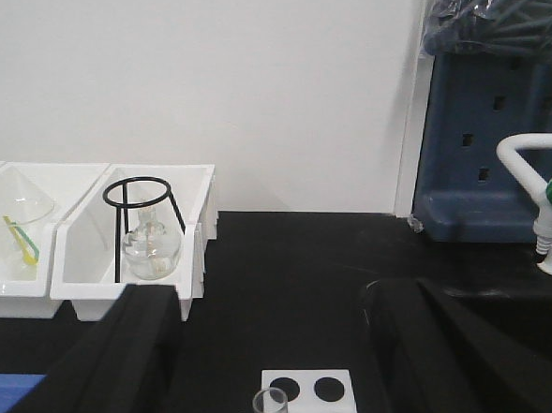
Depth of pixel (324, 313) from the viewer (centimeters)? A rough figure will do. around 57 centimetres
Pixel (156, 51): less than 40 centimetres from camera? no
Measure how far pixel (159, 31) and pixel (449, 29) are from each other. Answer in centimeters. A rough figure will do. around 39 centimetres
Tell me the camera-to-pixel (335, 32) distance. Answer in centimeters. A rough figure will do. around 65 centimetres
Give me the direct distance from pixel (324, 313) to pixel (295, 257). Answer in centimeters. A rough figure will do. around 12 centimetres
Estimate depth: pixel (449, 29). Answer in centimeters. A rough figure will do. around 56 centimetres
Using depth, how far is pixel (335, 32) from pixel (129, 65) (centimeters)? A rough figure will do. around 30 centimetres
